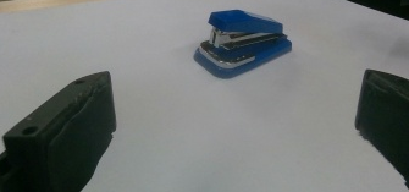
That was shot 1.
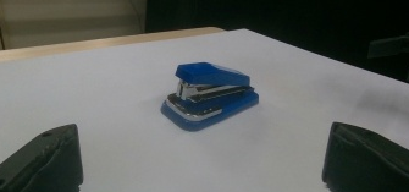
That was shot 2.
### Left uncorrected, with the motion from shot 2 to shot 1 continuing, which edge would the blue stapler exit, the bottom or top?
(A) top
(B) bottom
A

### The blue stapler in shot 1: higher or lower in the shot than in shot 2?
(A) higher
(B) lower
A

